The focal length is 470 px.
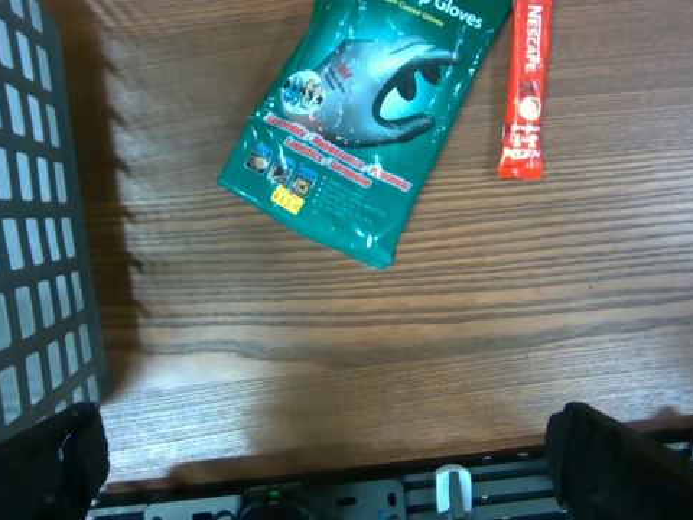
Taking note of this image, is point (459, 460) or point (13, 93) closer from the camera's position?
point (13, 93)

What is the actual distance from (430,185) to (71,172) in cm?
25.8

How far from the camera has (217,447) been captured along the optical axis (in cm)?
37.2

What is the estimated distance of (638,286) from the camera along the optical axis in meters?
0.371

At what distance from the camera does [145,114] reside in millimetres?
344

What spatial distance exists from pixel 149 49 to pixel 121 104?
4.5 centimetres

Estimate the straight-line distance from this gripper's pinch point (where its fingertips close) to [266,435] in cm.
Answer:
30.3

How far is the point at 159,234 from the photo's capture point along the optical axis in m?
0.353

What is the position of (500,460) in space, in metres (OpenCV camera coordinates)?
(0.121, 0.158, 0.371)

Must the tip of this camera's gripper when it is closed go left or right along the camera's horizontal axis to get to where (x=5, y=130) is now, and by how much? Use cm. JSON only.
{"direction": "left", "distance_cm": 17.4}

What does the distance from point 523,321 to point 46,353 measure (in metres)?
0.327

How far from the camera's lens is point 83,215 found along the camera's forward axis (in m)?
0.337

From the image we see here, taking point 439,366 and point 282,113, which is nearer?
point 282,113

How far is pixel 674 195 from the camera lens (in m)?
0.365

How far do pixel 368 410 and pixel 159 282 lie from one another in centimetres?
19.3

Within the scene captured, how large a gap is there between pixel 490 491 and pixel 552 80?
318mm

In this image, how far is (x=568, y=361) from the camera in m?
0.375

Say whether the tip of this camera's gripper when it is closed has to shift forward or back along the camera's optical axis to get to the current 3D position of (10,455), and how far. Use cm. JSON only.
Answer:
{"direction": "back", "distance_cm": 2.7}

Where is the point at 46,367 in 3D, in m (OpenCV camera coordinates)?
(-0.166, 0.060, 0.252)

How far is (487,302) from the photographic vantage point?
368mm

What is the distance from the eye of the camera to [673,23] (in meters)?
0.353

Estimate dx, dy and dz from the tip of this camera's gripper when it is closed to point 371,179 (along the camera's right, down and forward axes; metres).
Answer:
(0.022, -0.092, 0.245)

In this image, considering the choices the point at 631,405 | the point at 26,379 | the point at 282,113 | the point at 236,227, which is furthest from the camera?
the point at 631,405

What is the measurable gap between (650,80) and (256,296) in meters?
0.341

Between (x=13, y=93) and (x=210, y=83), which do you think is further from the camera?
(x=210, y=83)

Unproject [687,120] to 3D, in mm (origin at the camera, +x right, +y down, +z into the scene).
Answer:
(259, -106, 360)

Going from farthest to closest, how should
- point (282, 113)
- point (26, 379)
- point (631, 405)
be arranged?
1. point (631, 405)
2. point (282, 113)
3. point (26, 379)
